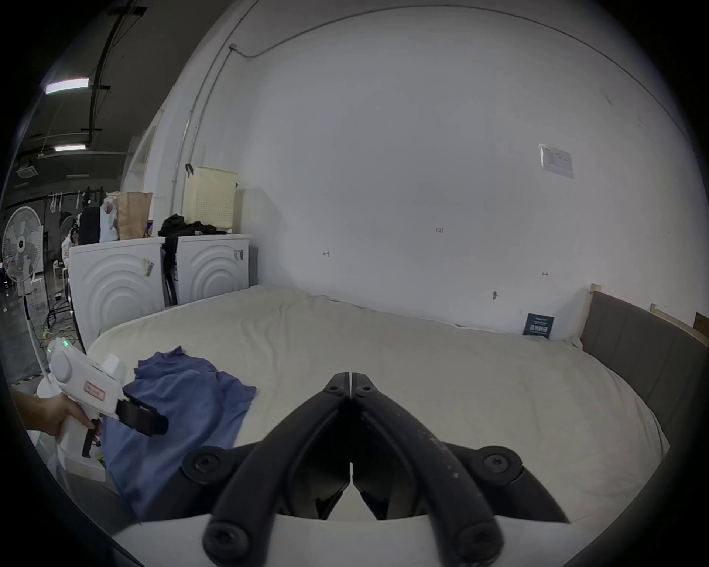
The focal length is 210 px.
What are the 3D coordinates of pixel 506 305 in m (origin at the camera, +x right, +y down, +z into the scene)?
(0.778, 0.109, 0.893)

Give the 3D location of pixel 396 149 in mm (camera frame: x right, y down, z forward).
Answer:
(230, -745, 994)

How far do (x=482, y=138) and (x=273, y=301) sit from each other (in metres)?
1.403

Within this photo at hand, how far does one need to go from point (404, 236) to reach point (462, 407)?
856mm

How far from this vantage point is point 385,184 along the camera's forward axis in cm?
105.5

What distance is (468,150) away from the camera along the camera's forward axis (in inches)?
33.17

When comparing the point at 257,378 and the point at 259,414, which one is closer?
the point at 259,414

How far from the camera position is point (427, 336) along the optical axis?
0.808 meters

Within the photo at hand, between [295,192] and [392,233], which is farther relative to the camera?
[295,192]

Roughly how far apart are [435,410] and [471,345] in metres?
0.432

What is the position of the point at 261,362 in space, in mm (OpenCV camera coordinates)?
(-261, 217, 522)

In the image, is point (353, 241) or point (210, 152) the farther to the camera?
point (210, 152)

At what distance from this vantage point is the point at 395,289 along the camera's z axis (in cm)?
112.3

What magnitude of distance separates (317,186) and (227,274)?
822mm

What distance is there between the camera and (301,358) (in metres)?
0.573

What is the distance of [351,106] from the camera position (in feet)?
3.400

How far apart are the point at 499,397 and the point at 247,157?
2.195m

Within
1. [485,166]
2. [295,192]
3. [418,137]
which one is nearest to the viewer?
[485,166]

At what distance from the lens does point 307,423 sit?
0.064m

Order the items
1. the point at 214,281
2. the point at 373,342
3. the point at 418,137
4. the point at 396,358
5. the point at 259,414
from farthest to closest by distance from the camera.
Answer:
the point at 214,281
the point at 418,137
the point at 373,342
the point at 396,358
the point at 259,414

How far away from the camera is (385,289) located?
45.05 inches

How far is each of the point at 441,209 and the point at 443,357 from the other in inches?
28.17

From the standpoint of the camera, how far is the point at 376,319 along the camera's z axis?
3.128 feet
